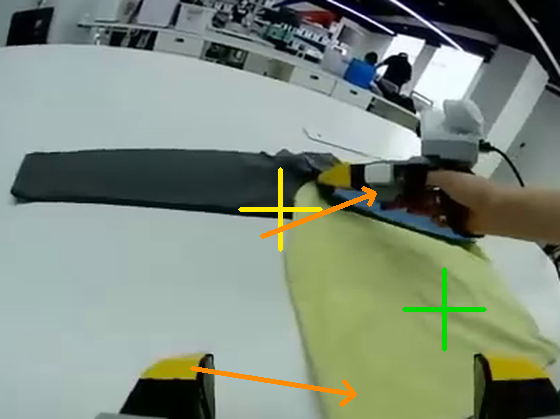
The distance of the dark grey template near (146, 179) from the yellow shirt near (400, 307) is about 278 millimetres.
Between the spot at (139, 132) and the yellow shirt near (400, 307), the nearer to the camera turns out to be the yellow shirt near (400, 307).
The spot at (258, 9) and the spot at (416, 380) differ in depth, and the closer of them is the spot at (416, 380).
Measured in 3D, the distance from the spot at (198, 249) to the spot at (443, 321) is 235 millimetres.
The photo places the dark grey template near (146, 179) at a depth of 281 millimetres.
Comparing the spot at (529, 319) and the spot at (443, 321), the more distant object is the spot at (529, 319).
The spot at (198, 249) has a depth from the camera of 228 millimetres.
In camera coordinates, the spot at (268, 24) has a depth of 4619 millimetres.
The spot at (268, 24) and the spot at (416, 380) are 5700 millimetres apart.
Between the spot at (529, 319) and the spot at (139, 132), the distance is 602 millimetres.
